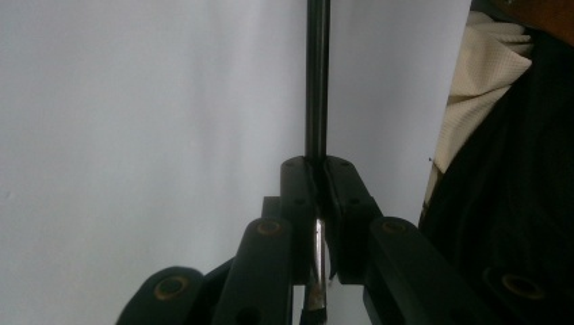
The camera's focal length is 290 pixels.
I need to know which of the dark handle near column 314, row 75 and pixel column 271, row 180 is farther from the camera. Tell me briefly.
Pixel column 271, row 180 sits farther back.
So how far away from us is pixel column 22, row 222 in this picture? In m, please. Tell me briefly.
Roughly 0.149 m from the viewpoint.
What's the distance from my viewpoint to pixel column 516, row 180? In m, please. Tell me briefly.
Pixel column 516, row 180 sits about 0.215 m away.
camera to pixel column 67, row 209 distance pls
In m, please. Tell me briefly.
Depth: 0.151 m.
is pixel column 416, row 80 closer than 0.3 m to the camera
Answer yes or no.
yes
Not the pixel distance, the real one: how far is the dark handle near column 314, row 75 from pixel column 137, row 138? In m, please. Tell me briefly.
Best guess: 0.114 m.
